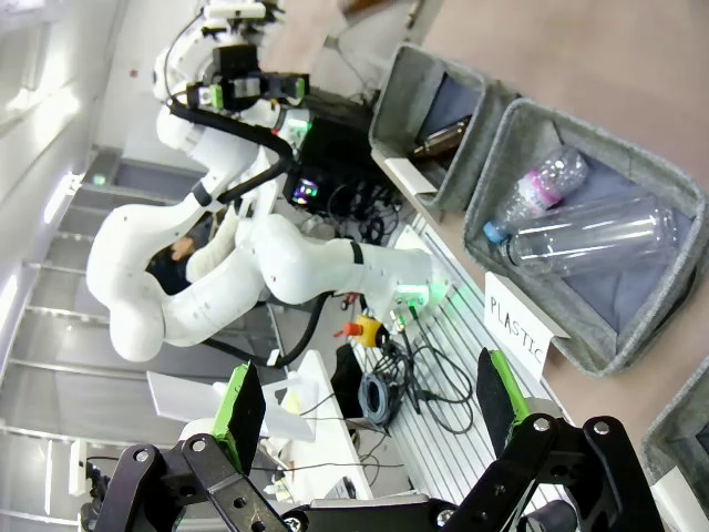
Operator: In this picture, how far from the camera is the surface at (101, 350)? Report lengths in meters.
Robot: Roughly 2.606 m from the viewpoint.
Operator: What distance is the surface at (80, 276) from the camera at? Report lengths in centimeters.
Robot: Roughly 298.2 cm from the viewpoint.
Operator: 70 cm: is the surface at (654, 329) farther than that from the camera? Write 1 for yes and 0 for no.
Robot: 0
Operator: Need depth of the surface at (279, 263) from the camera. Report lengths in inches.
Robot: 28.6 in or so.
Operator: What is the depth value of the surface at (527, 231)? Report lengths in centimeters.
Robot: About 52.0 cm.
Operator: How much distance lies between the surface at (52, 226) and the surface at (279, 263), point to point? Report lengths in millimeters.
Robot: About 3743 mm.
